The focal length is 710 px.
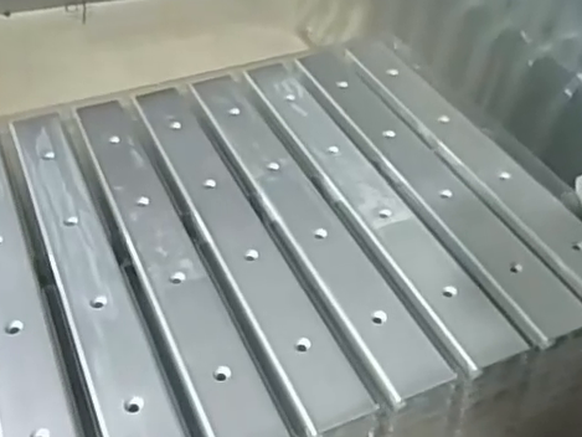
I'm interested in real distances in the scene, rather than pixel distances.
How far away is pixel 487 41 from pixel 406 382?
286 millimetres

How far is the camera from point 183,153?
409 millimetres

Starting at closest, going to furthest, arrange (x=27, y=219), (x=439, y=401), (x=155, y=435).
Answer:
(x=155, y=435)
(x=439, y=401)
(x=27, y=219)

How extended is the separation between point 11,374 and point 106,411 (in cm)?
4.7

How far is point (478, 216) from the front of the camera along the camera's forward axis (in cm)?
38.1

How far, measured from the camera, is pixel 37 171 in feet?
1.282

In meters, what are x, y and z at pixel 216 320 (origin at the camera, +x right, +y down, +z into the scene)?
(-0.034, 0.047, 0.327)

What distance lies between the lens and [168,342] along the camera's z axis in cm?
31.7

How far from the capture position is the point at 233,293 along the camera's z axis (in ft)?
1.107

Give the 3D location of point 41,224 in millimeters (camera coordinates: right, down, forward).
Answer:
(-129, 3, 363)

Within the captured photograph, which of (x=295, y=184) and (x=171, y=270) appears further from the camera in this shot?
(x=295, y=184)

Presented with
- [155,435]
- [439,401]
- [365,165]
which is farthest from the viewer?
[365,165]

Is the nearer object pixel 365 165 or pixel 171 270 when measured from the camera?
pixel 171 270

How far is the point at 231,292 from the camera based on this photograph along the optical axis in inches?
13.32

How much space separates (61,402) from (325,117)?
23.3cm

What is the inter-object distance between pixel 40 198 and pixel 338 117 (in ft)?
0.598

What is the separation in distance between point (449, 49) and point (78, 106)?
0.873 feet

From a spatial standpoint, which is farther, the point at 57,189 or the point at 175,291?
the point at 57,189

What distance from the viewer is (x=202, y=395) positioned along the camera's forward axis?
0.978 ft

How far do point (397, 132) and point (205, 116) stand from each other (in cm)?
11.7

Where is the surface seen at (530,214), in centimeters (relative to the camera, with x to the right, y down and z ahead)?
(12.7, -0.2, 38.3)

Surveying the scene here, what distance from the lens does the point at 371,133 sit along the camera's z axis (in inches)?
16.93

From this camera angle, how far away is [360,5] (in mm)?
619
